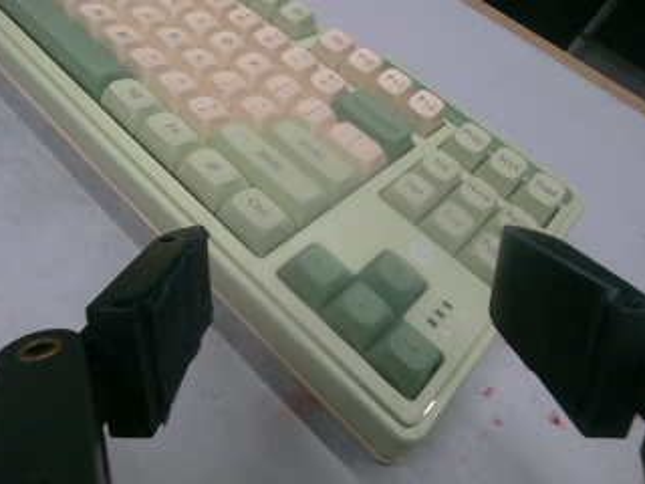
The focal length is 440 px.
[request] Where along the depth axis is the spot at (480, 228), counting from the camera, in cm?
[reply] approx. 17.3 centimetres
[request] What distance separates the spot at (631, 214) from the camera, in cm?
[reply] approx. 26.7 centimetres
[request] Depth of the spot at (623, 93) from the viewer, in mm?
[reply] approx. 415 millimetres
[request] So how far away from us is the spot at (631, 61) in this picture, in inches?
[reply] approx. 53.2 inches
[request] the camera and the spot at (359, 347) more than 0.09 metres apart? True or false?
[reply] true
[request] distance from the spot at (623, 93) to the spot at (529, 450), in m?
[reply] approx. 0.399 metres
